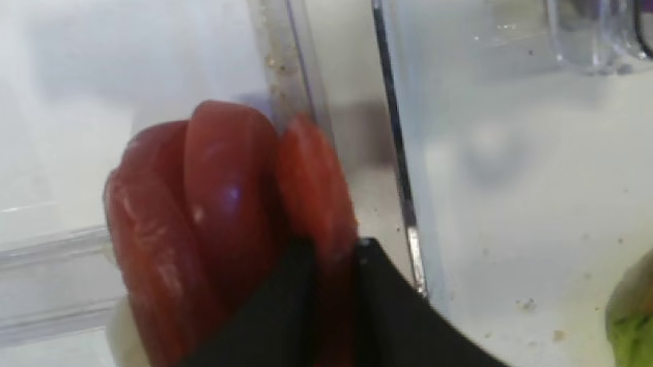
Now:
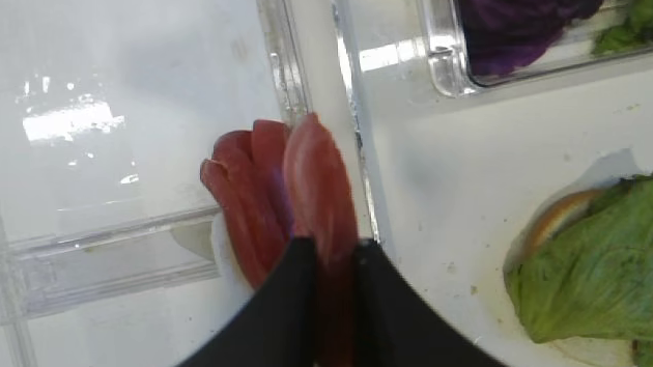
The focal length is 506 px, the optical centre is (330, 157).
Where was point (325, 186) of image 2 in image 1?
moved
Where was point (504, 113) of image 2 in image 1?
[645, 73]
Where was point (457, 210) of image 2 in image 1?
[546, 227]
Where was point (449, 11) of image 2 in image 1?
out of view
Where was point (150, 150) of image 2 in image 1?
[57, 132]
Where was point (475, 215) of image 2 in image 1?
[574, 233]
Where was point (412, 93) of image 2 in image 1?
[488, 39]
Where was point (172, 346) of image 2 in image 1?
out of view
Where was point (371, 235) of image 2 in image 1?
[408, 260]
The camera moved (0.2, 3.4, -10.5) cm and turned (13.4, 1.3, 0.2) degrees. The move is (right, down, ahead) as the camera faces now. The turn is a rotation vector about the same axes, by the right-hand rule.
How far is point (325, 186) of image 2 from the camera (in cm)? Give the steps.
Match in image 1: it moved, so can't triangulate
Estimated depth ≈ 10.7 cm
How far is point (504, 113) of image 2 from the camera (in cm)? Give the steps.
Match in image 1: (645, 73)
Lens distortion: small
Corrected for the turn = (645, 73) rotated by (-13.4, -1.3, -0.2) degrees = (626, 191)
Disparity in x = 626 − 504 = 122 px
Pixels from centre = 626 − 330 = 296 px
Depth = (focal length × move right − pixels from centre × move ahead) / disparity = (506 × 0.2 − 296 × (-10.5)) / 122 = (101.2 − (-3108)) / 122 = 3209.2 / 122 = 26.3 cm
